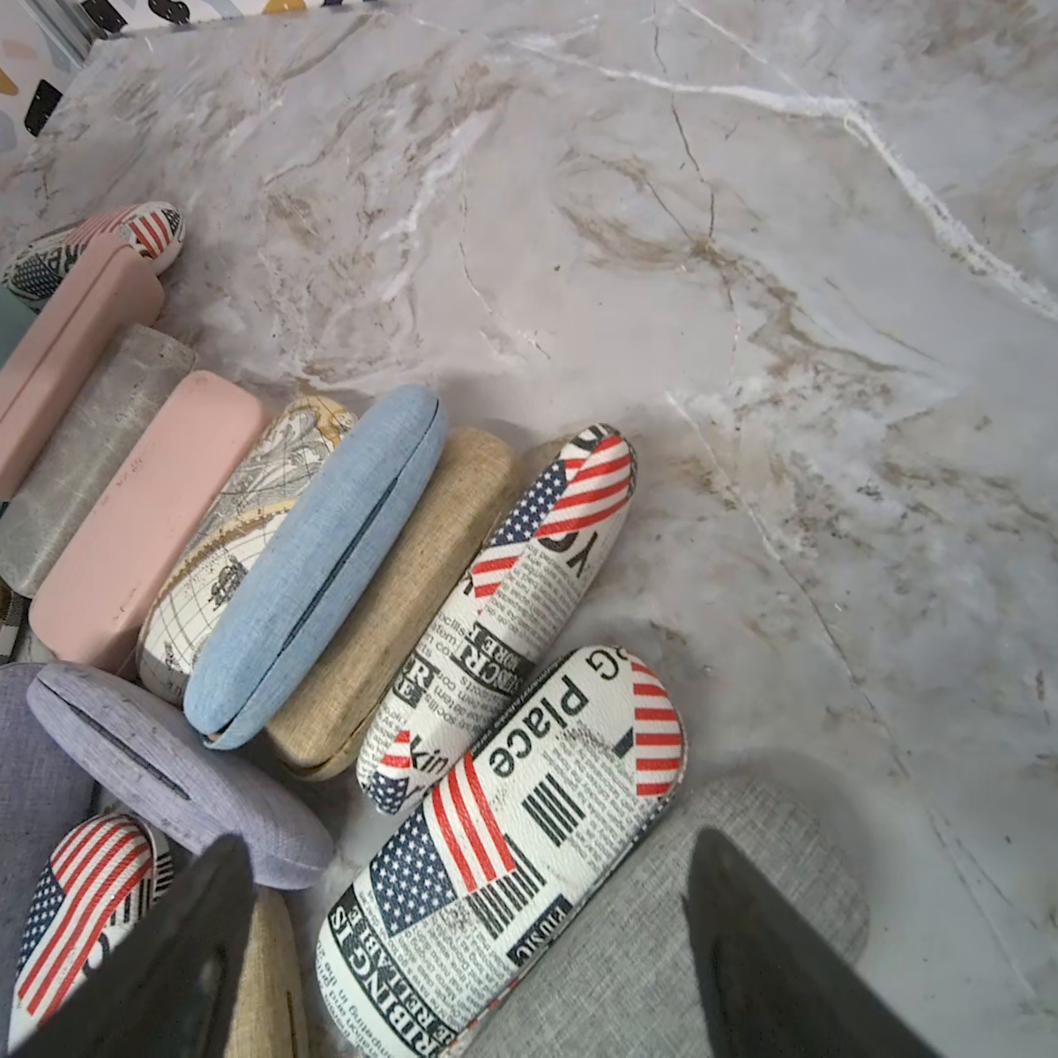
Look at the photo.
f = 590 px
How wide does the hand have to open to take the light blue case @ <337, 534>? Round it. Just about 4 cm.
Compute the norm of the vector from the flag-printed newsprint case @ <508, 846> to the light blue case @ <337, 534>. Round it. 12 cm or so.
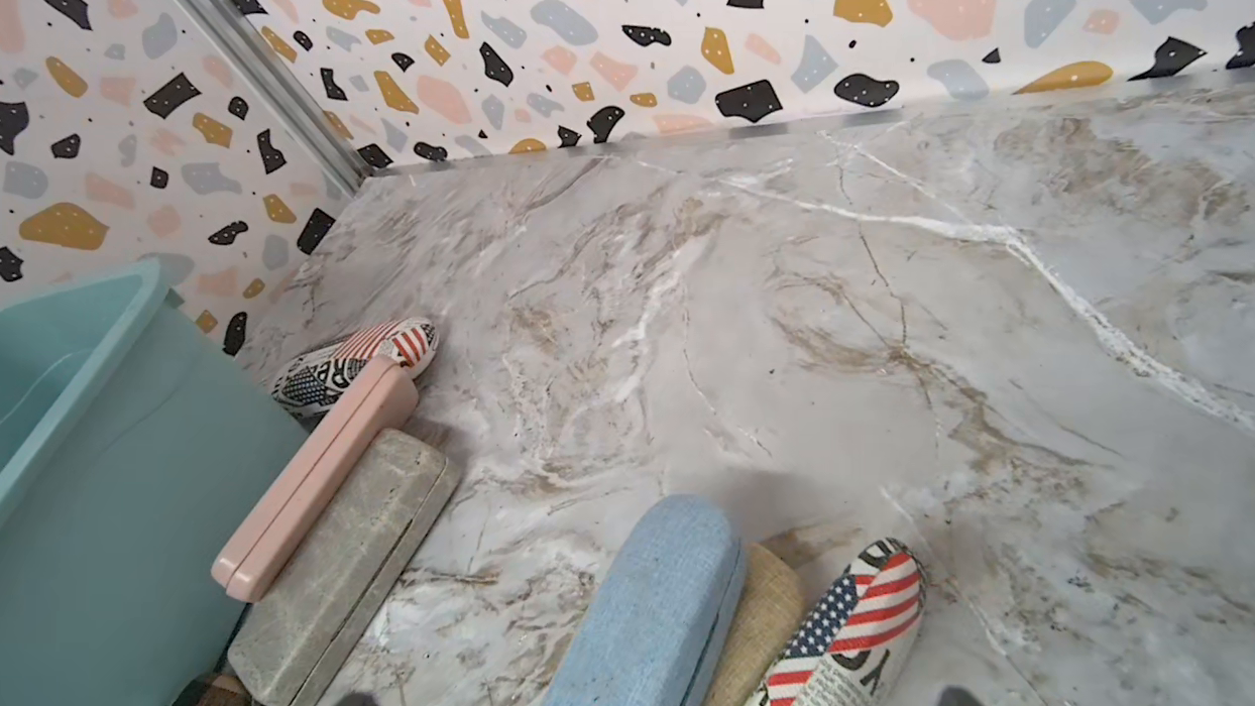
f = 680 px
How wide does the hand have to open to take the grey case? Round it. Just about 7 cm.
